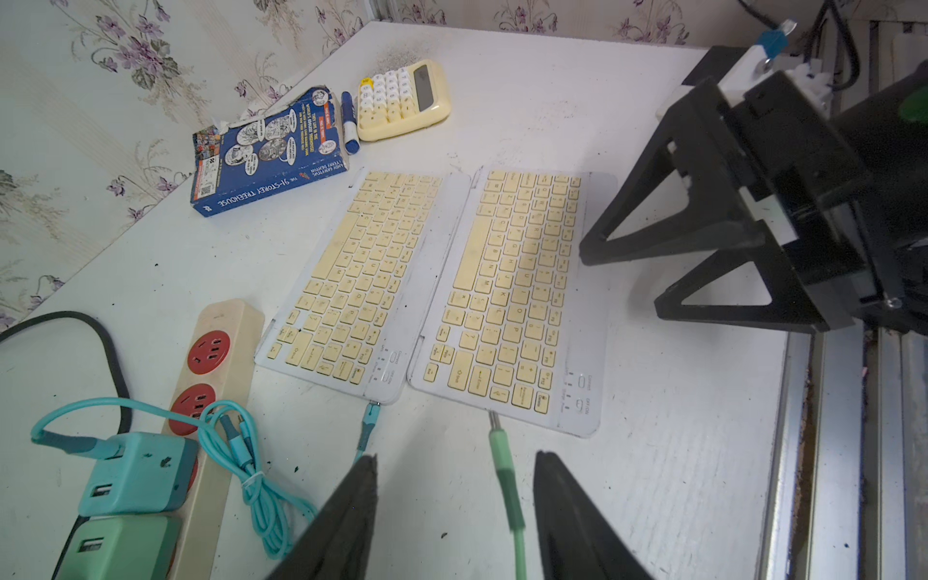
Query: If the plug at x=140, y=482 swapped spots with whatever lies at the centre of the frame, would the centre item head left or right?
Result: left
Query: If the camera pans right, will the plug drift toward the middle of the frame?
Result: no
